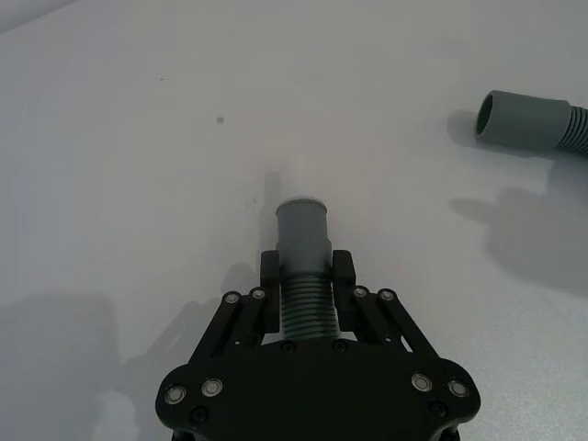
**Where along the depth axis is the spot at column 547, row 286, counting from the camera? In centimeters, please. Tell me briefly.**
Measured from the camera, the spot at column 547, row 286 is 19 cm away.

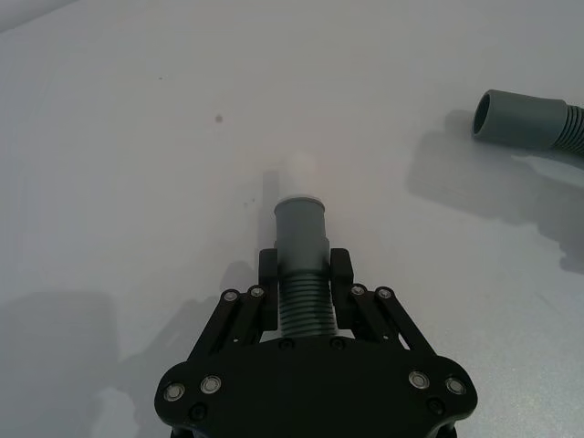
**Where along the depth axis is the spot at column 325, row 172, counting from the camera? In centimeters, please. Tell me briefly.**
Measured from the camera, the spot at column 325, row 172 is 20 cm away.

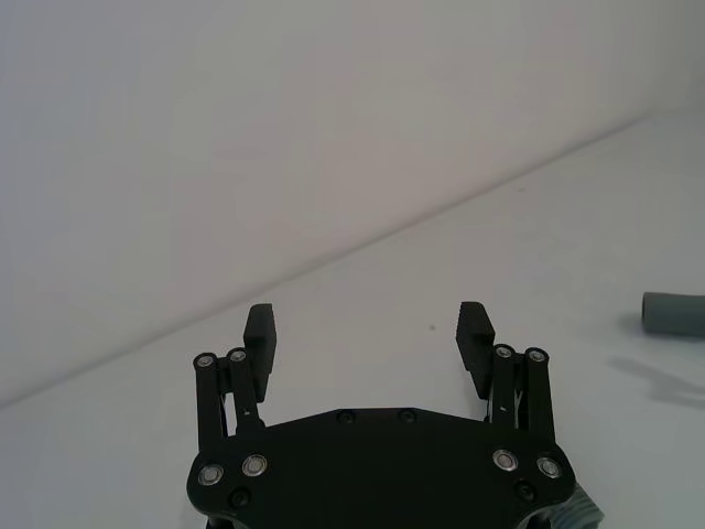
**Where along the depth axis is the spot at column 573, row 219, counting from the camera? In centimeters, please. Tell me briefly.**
Measured from the camera, the spot at column 573, row 219 is 47 cm away.

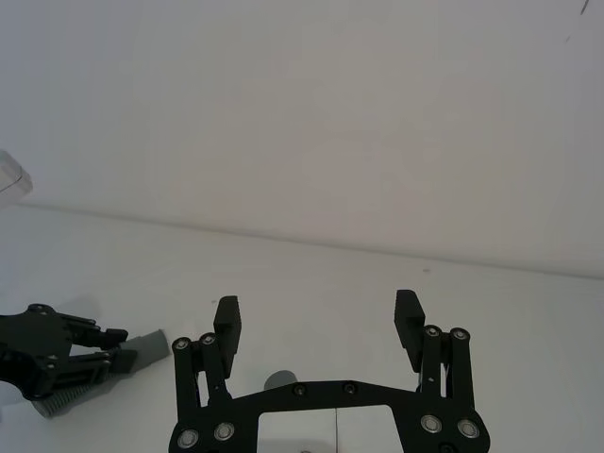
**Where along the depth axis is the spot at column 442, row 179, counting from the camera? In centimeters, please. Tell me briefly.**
Measured from the camera, the spot at column 442, row 179 is 45 cm away.

